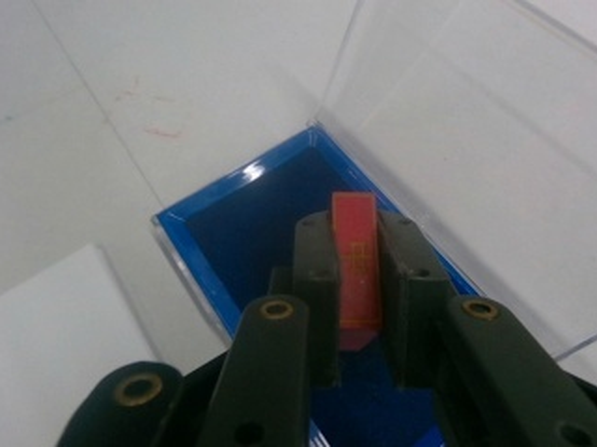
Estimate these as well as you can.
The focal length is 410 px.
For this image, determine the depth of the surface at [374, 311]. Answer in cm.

8.7 cm.

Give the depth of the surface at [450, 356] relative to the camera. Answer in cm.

6.8 cm.

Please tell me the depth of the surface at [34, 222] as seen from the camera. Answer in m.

0.191 m.

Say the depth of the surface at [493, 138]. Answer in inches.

7.9 in.

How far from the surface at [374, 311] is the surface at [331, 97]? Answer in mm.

157 mm.

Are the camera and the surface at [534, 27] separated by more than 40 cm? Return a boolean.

False

